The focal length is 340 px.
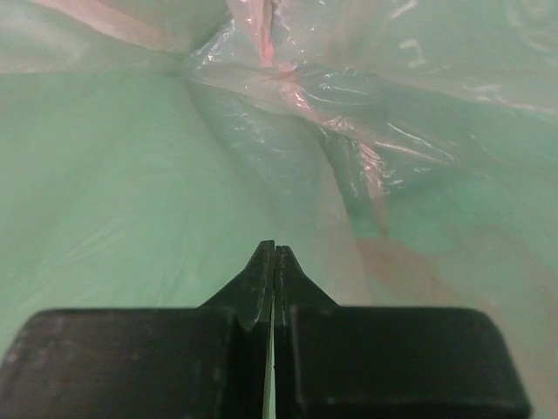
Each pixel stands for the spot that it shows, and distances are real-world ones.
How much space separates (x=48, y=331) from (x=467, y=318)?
0.138 ft

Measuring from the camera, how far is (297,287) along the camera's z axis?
0.094 m

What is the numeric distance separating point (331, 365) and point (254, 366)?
0.093 ft

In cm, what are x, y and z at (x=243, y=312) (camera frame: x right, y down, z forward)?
(-0.8, 2.3, 7.7)

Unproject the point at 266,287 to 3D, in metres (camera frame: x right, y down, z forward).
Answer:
(-0.004, 0.022, 0.094)

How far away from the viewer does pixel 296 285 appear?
9.5 cm

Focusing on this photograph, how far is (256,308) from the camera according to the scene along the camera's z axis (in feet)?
0.257

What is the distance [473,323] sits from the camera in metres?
0.034

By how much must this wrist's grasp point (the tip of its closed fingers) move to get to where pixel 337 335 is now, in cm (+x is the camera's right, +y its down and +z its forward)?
(0.8, -0.6, -11.6)

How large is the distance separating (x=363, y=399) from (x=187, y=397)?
15 millimetres

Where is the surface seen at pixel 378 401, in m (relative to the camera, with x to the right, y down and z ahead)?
(0.009, 0.017, 0.029)

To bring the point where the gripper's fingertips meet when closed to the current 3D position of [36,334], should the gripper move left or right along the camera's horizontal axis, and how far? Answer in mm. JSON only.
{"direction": "left", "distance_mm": 21}

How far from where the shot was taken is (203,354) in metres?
0.033

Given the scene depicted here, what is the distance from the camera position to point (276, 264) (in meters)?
0.114

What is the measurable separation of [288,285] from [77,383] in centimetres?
6.9

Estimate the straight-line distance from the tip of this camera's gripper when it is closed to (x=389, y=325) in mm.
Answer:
117

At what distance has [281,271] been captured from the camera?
0.352ft

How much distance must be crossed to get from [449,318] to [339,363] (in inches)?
0.49

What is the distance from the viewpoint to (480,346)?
32 mm

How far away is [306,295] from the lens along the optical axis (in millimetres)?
88
